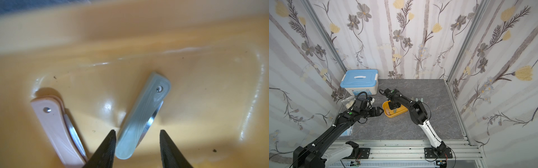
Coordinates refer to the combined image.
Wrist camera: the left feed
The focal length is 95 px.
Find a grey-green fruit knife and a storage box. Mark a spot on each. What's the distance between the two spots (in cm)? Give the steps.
Grey-green fruit knife: at (138, 116), depth ≈ 9.3 cm
Storage box: at (204, 69), depth ≈ 9.2 cm
Offset in the image plane ≈ 7.7 cm
Depth offset = 9.3 - 9.2 = 0.1 cm
Distance = sqrt(offset in the image plane^2 + depth offset^2) = sqrt(7.7^2 + 0.1^2) = 7.7 cm
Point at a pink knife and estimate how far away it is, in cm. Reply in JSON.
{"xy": [53, 128], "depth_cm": 9.7}
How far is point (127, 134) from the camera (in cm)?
9.8
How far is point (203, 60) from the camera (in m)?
0.09
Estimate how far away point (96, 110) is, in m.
0.10
